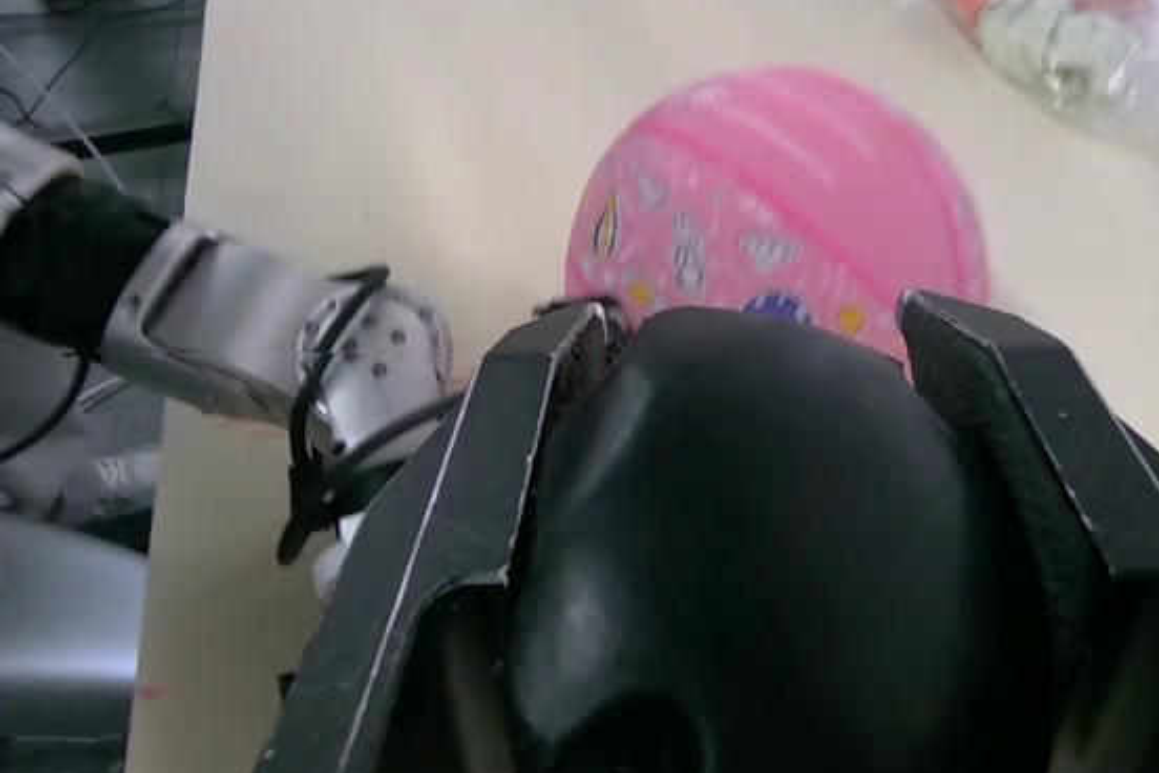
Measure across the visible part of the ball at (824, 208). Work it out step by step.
Real span ≈ 15.3 cm
Opposite edges: (590, 178), (979, 229)
Apparent span = √((979 - 590)² + (229 - 178)²) = 392 px
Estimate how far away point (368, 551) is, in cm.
6.1
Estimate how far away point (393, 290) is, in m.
0.323
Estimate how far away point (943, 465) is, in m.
0.066
